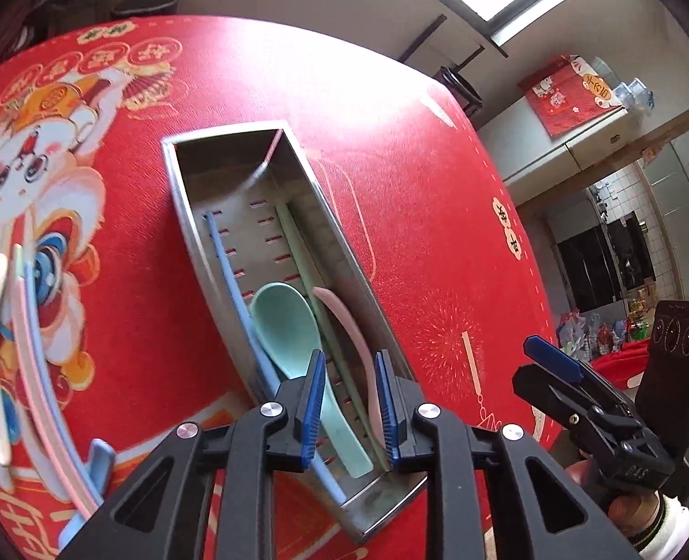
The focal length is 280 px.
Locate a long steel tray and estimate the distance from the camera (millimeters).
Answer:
[351,264], 177 millimeters

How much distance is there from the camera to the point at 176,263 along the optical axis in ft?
0.52

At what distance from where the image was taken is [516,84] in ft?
4.11

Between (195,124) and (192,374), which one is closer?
(192,374)

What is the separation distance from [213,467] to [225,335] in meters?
0.07

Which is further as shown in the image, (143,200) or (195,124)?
(195,124)

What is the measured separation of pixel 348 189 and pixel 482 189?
0.920 feet

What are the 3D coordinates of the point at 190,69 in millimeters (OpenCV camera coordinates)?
(-169, -229, 206)

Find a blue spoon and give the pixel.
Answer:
(94, 479)

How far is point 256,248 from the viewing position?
19.0 cm

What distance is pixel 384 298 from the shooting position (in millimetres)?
233

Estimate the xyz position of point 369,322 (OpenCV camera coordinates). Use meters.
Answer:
(0.016, 0.027, 0.180)

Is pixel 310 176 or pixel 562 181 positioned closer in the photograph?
pixel 310 176

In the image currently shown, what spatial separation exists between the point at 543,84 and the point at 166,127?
1.93 metres

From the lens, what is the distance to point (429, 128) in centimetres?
38.7

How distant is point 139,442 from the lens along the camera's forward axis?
0.11 meters

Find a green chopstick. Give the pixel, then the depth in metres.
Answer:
(301,246), 0.208 metres

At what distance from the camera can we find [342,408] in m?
0.18

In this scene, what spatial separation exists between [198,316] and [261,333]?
42mm

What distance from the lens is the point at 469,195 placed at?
374 mm
